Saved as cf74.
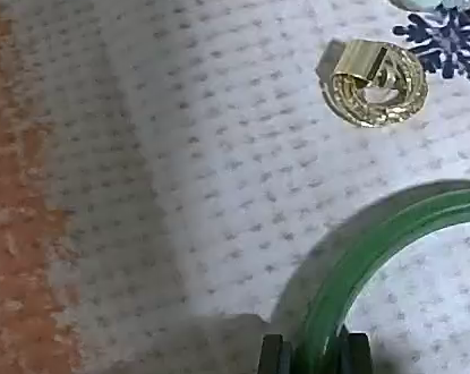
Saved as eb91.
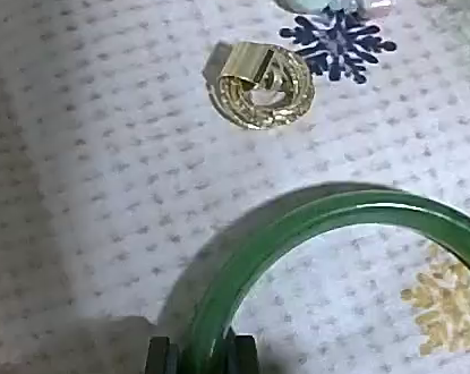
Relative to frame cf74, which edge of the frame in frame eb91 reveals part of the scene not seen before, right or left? right
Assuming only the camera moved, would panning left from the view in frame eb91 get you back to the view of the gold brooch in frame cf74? yes
